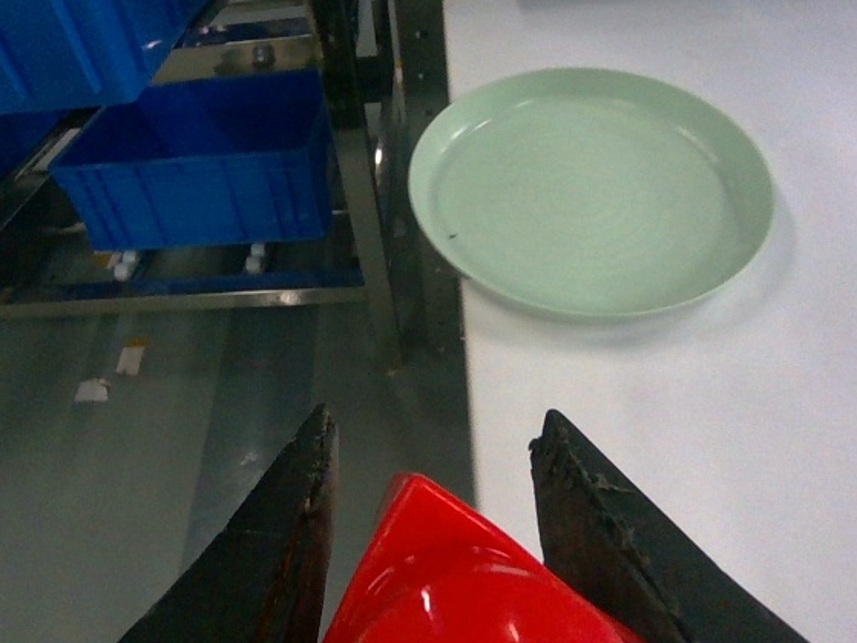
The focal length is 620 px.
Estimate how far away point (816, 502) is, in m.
0.251
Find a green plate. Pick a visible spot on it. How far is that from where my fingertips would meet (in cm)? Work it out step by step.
Where the fingertips would meet: at (435, 429), depth ≈ 10.1 cm
Green plate: at (591, 191), depth ≈ 36.3 cm
Forward = object depth − fingertip depth = 36.3 − 10.1 = 26.2 cm
Right of the fingertips ≈ 11.5 cm
Down from the fingertips ≈ -8.2 cm
Distance = √(forward² + right² + down²) = √(26.2² + 11.5² + (-8.2)²) = 29.8 cm
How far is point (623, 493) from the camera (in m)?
0.077
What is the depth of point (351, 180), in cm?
78.5
